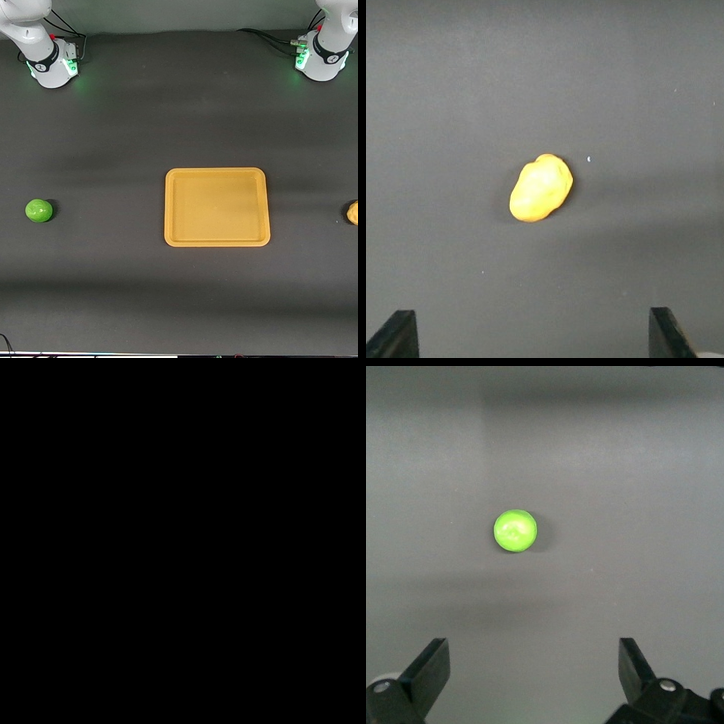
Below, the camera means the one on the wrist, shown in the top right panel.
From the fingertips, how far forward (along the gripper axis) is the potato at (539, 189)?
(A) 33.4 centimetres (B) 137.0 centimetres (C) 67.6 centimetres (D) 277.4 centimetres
A

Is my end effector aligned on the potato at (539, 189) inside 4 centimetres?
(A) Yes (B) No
A

